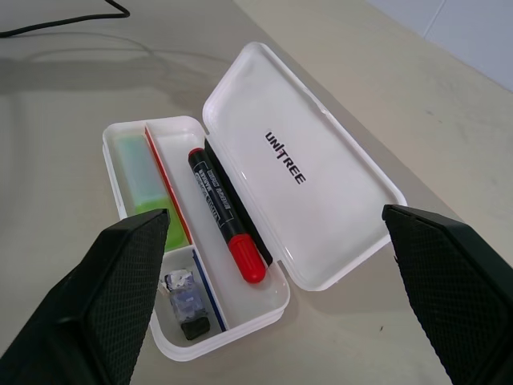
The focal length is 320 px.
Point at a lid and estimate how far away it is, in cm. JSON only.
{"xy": [313, 192], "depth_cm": 22.2}
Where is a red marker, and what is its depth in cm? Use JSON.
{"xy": [243, 249], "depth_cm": 21.8}
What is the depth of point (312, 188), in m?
0.223
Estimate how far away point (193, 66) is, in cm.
40.0
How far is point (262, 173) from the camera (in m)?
0.254
